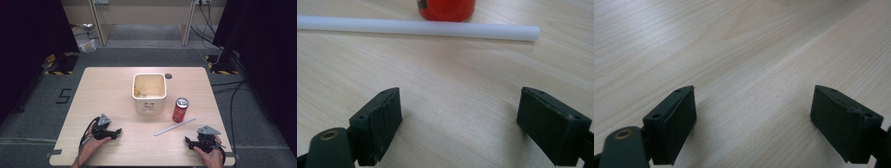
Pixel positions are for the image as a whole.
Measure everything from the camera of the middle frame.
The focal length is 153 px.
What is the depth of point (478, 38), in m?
0.14
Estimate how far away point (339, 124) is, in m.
0.10
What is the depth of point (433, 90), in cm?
11.5
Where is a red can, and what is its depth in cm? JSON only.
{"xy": [446, 8], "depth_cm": 12.9}
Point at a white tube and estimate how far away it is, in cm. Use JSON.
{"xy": [416, 28], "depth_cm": 14.0}
